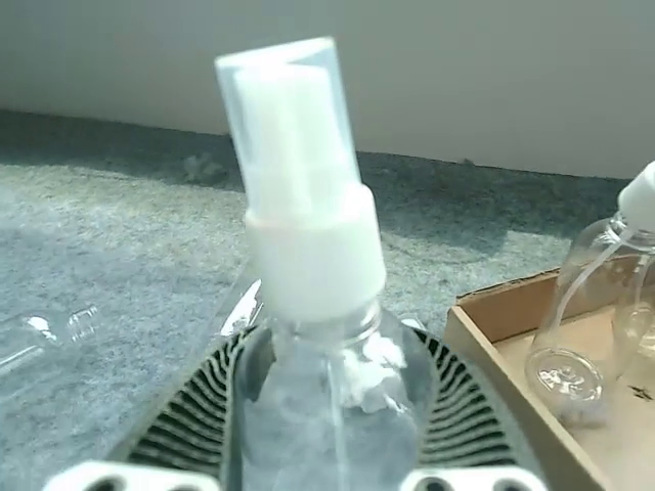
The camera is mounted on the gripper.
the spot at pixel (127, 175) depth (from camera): 42.6 cm
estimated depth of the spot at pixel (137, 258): 32.9 cm
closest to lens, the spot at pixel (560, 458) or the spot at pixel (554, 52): the spot at pixel (560, 458)
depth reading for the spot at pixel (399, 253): 33.3 cm
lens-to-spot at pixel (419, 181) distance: 41.3 cm
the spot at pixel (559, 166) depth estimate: 42.0 cm
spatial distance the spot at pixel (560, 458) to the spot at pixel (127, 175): 40.2 cm
